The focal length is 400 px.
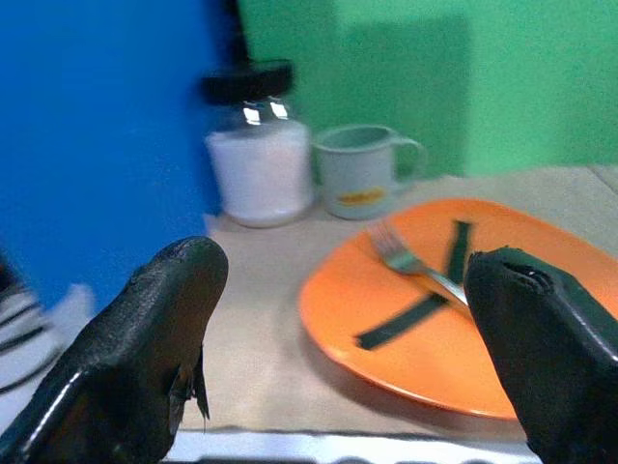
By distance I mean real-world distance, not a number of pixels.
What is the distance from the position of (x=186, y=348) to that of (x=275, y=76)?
335mm

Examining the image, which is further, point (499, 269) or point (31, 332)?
point (31, 332)

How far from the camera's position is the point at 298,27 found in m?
0.417

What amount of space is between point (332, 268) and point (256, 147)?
0.490 ft

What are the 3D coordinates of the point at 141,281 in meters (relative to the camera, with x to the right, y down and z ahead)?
(-0.031, 0.009, 0.071)

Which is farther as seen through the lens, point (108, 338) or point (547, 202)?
point (547, 202)

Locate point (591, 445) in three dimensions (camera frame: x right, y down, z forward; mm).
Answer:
(43, 33, 61)

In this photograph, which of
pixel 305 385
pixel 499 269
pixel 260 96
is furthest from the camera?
pixel 260 96

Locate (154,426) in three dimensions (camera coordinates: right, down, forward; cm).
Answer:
(-2.7, 3.4, 6.7)

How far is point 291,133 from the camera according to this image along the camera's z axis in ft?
1.327

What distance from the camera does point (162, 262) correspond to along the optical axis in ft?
0.249

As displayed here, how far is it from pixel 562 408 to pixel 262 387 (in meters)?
0.214

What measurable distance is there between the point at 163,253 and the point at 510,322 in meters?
0.072

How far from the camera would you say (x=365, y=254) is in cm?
34.8

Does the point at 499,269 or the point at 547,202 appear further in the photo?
the point at 547,202

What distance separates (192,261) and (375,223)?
13.61 inches

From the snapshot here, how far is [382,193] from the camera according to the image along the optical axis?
0.415 meters

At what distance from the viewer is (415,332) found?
0.269 m

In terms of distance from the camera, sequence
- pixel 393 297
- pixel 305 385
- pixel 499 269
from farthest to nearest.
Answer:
pixel 393 297, pixel 305 385, pixel 499 269

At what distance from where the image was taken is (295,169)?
41.5cm

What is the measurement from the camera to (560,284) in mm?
71

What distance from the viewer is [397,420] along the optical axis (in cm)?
22.3

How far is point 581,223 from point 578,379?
0.372 m
